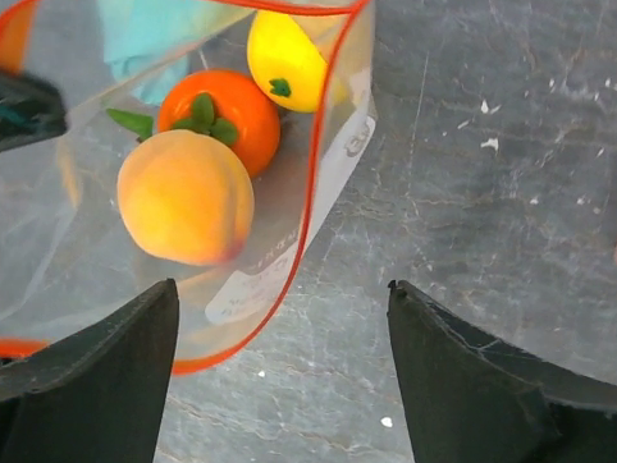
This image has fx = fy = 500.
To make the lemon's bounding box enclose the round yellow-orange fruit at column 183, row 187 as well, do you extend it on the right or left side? left
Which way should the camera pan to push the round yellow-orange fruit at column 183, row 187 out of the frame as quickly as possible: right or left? right
